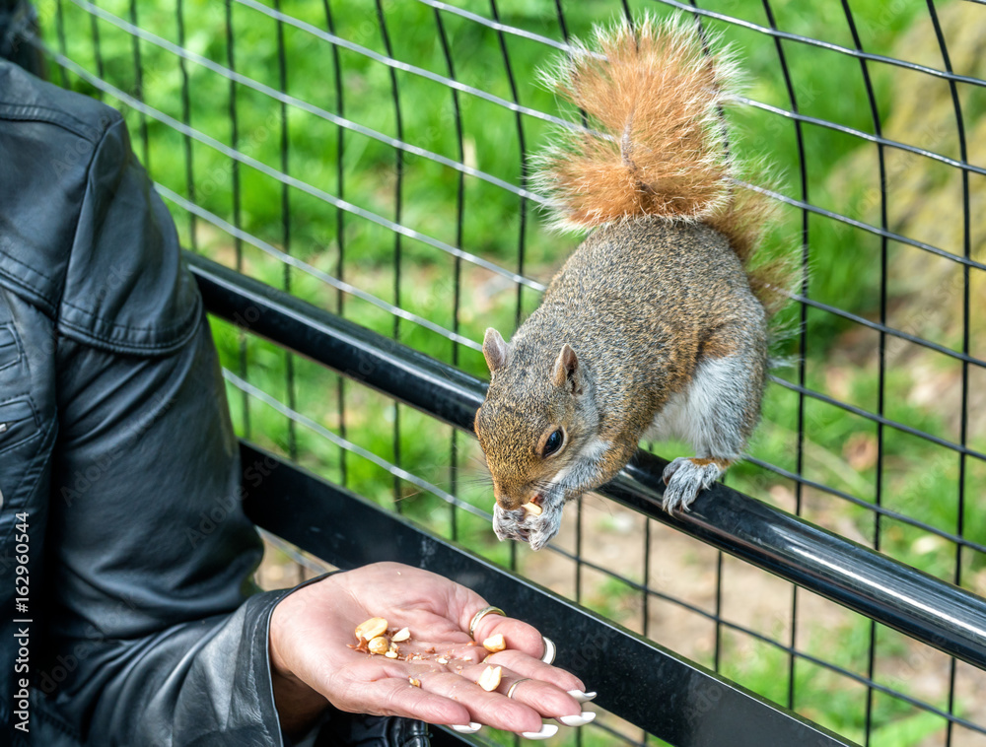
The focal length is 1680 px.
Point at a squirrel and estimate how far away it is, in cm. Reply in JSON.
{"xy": [636, 289], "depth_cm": 87.8}
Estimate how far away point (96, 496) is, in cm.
78.8
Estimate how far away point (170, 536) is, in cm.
80.7
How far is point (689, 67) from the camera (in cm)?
85.4
